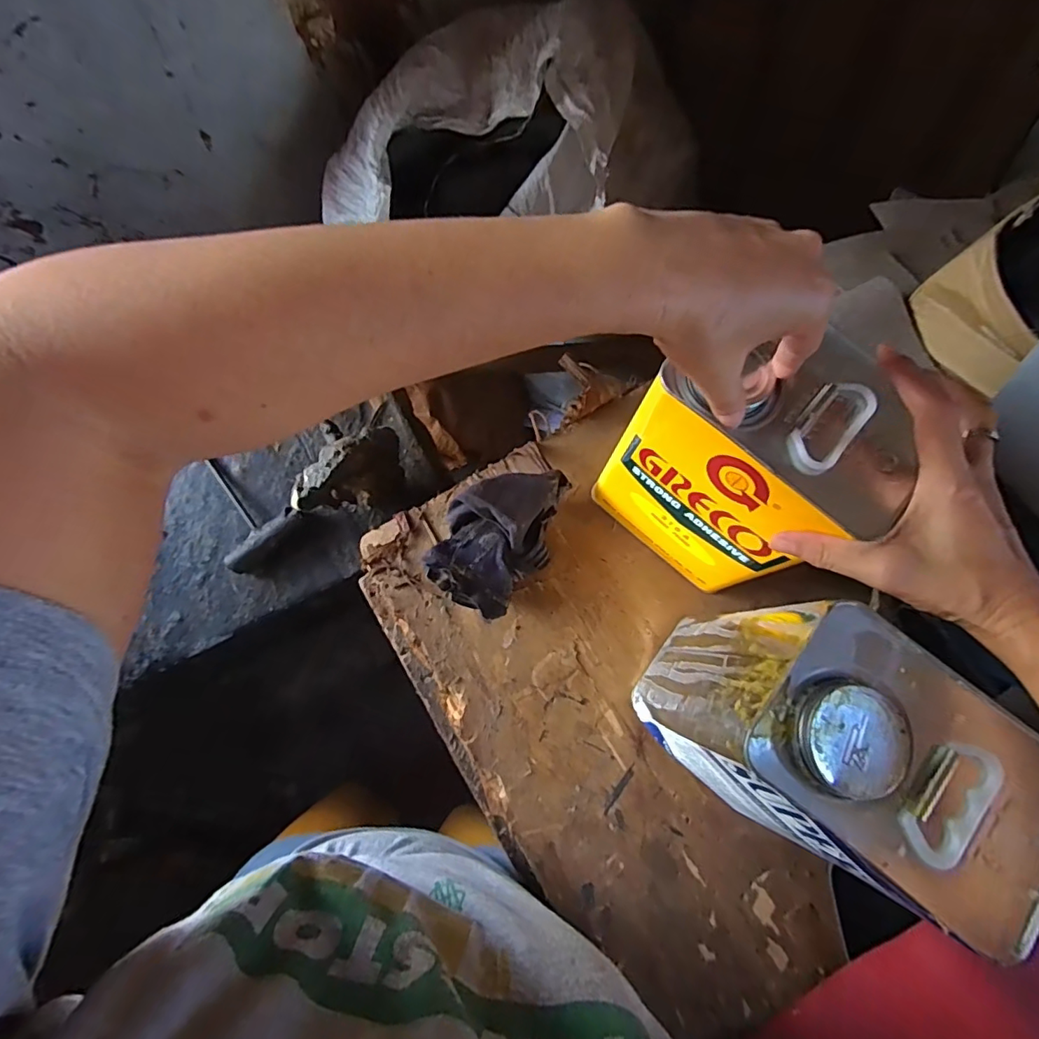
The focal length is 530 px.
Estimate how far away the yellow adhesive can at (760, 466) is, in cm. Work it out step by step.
Edges: (599, 505), (903, 405)
Physical size ≈ 24.6 cm
Apparent size = √((903 - 599)² + (505 - 405)²) = 320 px
Distance = focal length · physical size / apparent size = 530 · 24.6 / 320 = 40.7 cm
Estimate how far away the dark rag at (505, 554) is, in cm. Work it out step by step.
Edges: (555, 470), (485, 619)
Physical size ≈ 14.9 cm
Apparent size = √((555 - 485)² + (619 - 470)²) = 165 px
Distance = focal length · physical size / apparent size = 530 · 14.9 / 165 = 47.9 cm
